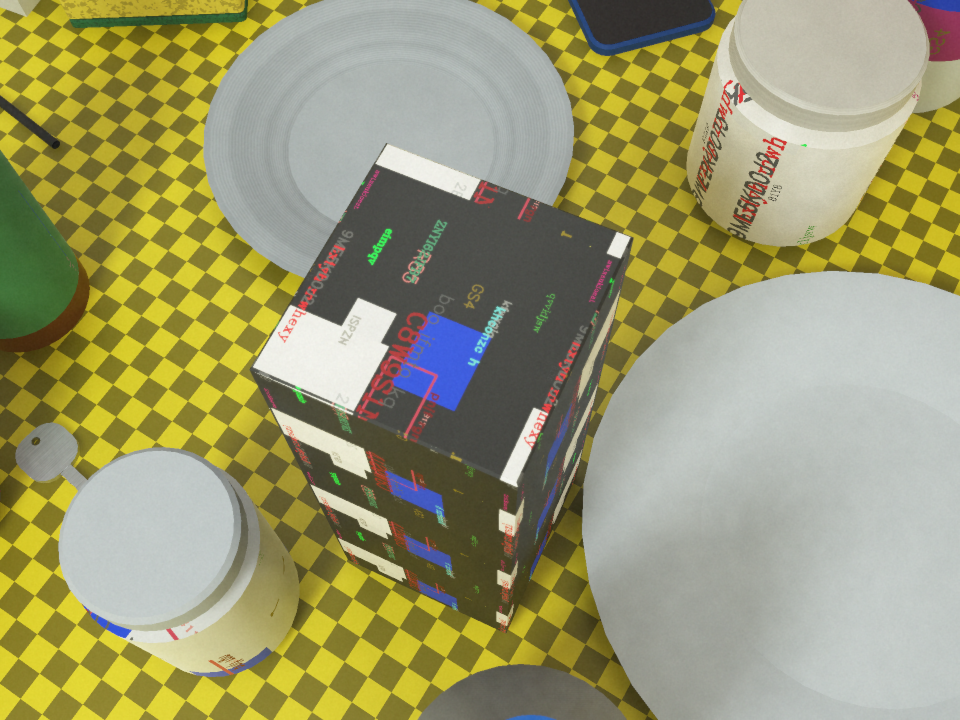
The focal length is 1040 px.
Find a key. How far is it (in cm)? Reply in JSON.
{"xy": [50, 455], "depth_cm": 46.5}
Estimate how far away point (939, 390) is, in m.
0.47
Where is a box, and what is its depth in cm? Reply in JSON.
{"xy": [445, 377], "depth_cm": 26.1}
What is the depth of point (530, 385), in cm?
26.0
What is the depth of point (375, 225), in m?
0.28
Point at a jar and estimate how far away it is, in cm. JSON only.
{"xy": [179, 562], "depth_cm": 33.8}
